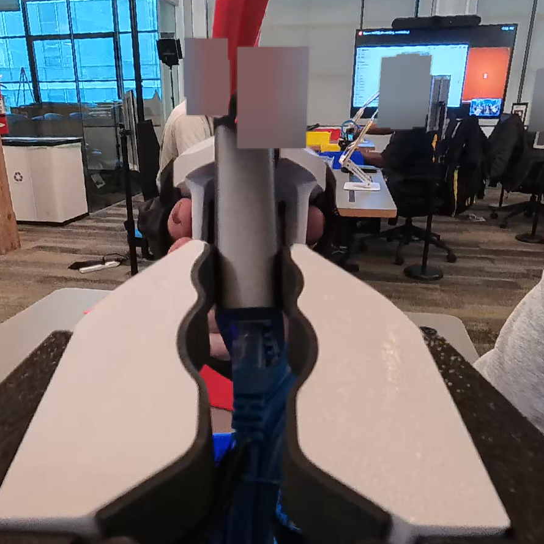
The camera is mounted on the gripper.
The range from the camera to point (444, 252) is 379.3 centimetres.
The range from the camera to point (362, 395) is 8.2 centimetres.
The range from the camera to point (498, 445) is 7.5 centimetres.
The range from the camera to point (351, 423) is 7.6 centimetres.
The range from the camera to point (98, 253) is 371.2 centimetres.
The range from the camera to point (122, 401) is 7.7 centimetres.
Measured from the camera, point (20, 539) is 5.8 centimetres away.
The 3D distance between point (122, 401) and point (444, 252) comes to 393.8 centimetres.
